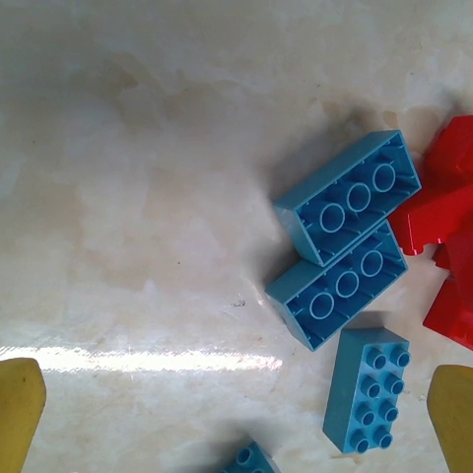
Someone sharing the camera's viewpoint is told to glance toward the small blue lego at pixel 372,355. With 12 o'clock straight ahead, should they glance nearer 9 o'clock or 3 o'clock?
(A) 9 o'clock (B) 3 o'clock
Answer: (B)
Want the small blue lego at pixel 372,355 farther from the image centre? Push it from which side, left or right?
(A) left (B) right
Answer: (A)
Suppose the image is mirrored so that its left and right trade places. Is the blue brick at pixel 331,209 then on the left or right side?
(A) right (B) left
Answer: (B)
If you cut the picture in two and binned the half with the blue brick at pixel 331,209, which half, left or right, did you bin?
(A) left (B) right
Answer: (B)
